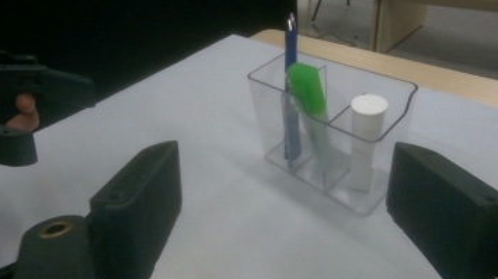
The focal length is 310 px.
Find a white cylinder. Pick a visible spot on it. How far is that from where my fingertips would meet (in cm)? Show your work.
Where the fingertips would meet: pixel (280, 162), depth: about 11.2 cm
White cylinder: pixel (369, 105), depth: about 22.8 cm
Forward = object depth - fingertip depth = 22.8 - 11.2 = 11.6 cm
Right of the fingertips: about 7.7 cm
Down from the fingertips: about -3.4 cm
Total distance = sqrt(forward^2 + right^2 + down^2) = sqrt(11.6^2 + 7.7^2 + (-3.4)^2) = 14.3 cm
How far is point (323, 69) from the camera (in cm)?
27.6
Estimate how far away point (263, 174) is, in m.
0.32
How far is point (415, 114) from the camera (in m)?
0.35
